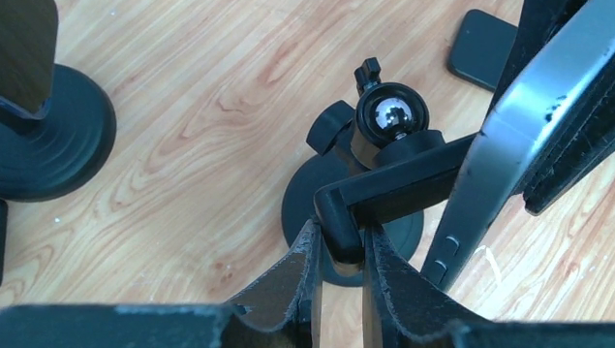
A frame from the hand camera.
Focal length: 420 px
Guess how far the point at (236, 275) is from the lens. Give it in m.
0.326 m
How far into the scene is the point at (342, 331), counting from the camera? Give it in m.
0.316 m
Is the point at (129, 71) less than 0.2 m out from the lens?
No
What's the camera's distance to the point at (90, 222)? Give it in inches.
13.2 in
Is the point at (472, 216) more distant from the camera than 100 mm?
No
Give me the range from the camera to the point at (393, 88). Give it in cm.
14.7 cm
